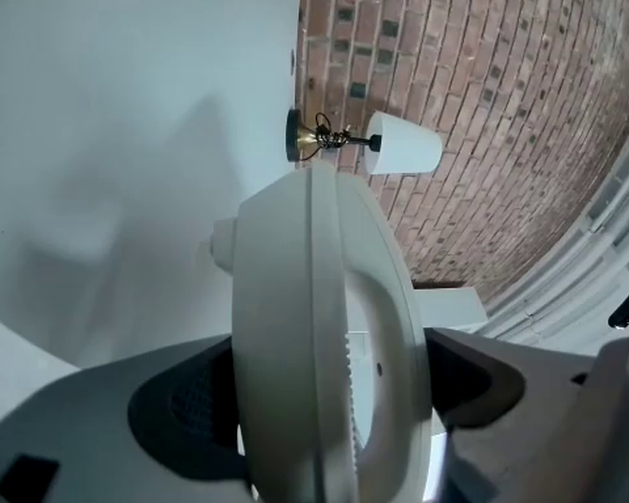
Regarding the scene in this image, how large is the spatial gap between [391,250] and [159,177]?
0.407 feet

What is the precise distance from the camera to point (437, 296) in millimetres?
1062

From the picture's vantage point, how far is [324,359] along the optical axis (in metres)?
0.06

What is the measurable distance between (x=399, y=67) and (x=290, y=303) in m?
0.61

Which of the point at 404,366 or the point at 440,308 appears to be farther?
the point at 440,308

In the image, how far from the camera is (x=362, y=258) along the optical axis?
0.261 ft

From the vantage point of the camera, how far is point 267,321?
71mm

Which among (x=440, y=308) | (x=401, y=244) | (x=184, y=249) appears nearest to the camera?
(x=184, y=249)

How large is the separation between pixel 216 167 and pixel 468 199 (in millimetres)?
883

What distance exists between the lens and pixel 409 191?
65.7 centimetres

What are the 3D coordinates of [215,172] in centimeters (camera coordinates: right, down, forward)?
(-8.3, -6.5, 14.9)

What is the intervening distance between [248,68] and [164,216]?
0.602 feet

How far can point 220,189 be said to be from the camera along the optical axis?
16.3 cm

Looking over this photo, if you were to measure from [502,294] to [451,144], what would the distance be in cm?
167.3

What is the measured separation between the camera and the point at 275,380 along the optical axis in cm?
6.4

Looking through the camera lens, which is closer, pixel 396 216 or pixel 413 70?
pixel 413 70

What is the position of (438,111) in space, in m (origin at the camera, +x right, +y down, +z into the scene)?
(0.357, -0.407, 0.432)

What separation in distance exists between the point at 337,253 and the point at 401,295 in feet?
0.11

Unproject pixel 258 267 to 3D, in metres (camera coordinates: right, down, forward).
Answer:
(-0.022, 0.007, 0.079)

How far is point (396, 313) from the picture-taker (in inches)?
2.96

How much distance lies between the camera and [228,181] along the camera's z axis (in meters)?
0.18

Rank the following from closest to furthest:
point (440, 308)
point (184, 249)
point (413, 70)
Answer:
point (184, 249)
point (413, 70)
point (440, 308)

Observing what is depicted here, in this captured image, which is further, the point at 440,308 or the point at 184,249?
the point at 440,308
